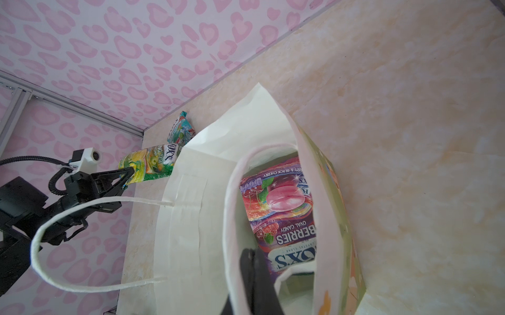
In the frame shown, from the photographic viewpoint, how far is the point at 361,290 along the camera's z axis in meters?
0.251

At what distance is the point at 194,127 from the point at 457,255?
2.258 feet

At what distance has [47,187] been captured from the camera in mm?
631

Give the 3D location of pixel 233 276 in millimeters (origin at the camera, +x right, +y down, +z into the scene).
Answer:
(-7, 46, 73)

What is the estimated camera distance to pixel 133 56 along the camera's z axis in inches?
22.82

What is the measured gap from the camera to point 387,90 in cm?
33.9

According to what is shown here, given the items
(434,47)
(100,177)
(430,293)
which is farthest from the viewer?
(100,177)

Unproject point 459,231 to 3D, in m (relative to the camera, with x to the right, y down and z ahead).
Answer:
(0.291, 0.095, 0.245)

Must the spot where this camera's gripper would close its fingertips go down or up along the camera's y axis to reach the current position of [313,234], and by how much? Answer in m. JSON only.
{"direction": "down", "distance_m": 0.042}

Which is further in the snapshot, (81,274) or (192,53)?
(81,274)

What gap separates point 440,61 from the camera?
0.305 m

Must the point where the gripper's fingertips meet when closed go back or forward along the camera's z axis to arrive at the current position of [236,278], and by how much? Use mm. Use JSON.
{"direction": "back", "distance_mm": 22}

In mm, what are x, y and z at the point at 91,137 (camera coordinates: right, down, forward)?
(-700, -84, 772)

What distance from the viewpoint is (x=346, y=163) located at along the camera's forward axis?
0.344m

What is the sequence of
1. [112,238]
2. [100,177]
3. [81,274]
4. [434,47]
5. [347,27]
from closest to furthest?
[434,47] < [100,177] < [347,27] < [81,274] < [112,238]

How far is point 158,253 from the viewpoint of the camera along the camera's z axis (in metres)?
0.209

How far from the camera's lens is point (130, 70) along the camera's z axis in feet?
2.059

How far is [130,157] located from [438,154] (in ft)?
2.138

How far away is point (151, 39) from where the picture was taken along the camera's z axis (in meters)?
0.538

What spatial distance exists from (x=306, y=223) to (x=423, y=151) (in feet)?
0.772

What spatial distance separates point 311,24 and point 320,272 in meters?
0.570

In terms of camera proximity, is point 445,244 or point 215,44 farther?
point 215,44

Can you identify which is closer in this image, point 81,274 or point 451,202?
point 451,202

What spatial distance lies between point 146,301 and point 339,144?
0.716m

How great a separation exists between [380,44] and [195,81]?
0.583 m

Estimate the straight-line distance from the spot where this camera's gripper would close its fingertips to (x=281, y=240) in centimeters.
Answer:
15.6

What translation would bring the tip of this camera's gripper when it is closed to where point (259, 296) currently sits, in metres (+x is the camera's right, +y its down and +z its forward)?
(0.004, -0.004, -0.031)
